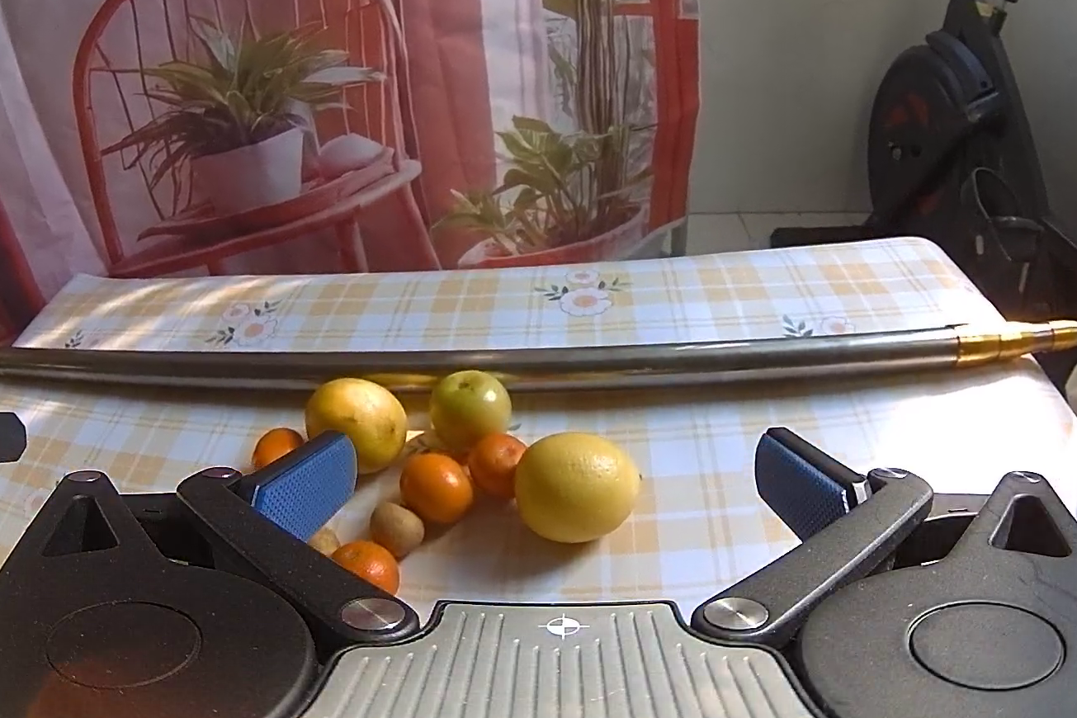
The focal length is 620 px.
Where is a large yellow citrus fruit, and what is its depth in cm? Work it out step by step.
Pixel: (577, 484)
Edge pixels: (515, 487), (639, 487)
Apparent size = 639 - 515 = 124 px
True size: about 5.9 cm
Depth = focal length * true size / apparent size = 620 * 5.9 / 124 = 29.5 cm
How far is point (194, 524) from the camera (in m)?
0.07
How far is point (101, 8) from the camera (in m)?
0.47
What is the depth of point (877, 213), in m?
1.22
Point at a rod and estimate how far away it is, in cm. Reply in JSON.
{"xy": [554, 369], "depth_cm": 37.3}
